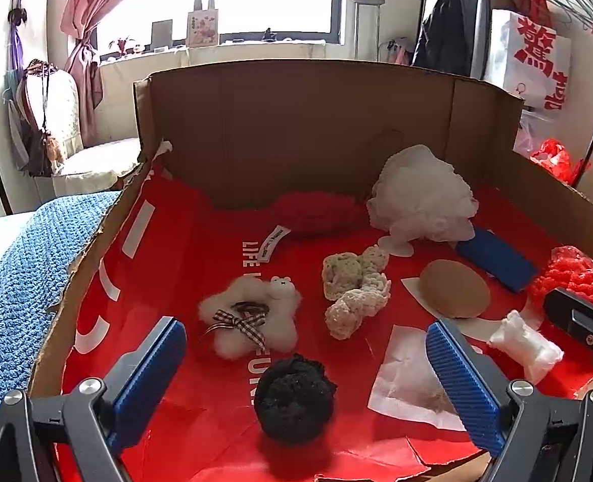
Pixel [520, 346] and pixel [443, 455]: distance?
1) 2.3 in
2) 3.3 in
2
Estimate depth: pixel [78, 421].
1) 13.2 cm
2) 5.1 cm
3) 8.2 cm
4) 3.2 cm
2
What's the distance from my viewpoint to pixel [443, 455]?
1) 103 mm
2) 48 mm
1
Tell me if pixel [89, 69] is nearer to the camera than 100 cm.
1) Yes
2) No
2
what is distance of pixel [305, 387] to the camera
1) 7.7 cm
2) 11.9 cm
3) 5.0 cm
2
